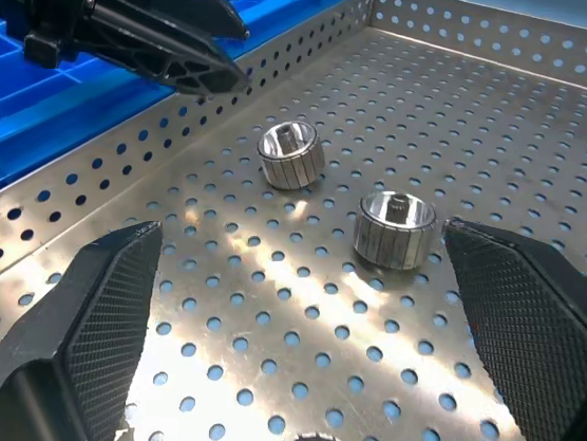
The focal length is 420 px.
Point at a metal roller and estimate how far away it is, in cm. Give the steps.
Location: (289, 147)
Endpoints: (282, 123), (301, 188)
Span in the image = √((301 − 282)² + (188 − 123)²) = 68 px
Actual span ≈ 4.2 cm
Distance = focal length × actual span / span in the image = 420 × 4.2 / 68 = 25.9 cm
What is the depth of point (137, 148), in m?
0.25
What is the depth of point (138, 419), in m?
0.16
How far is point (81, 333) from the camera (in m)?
0.06
